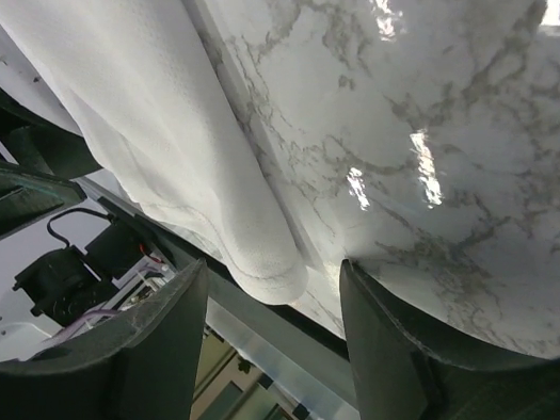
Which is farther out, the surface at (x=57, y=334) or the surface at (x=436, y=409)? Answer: the surface at (x=57, y=334)
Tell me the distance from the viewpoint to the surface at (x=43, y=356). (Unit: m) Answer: approx. 0.071 metres
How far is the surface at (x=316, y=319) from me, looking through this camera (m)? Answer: approx. 0.243 metres
